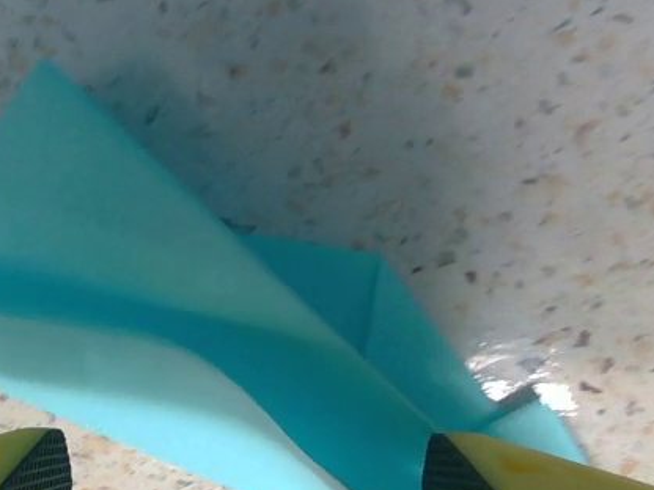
To aim the arm at the paper plane seen at [206, 330], jog it 0.007 m to the left and 0.006 m up.
Only counting the approach direction, the paper plane seen at [206, 330] is forward of the fingertip plane by 0.024 m.
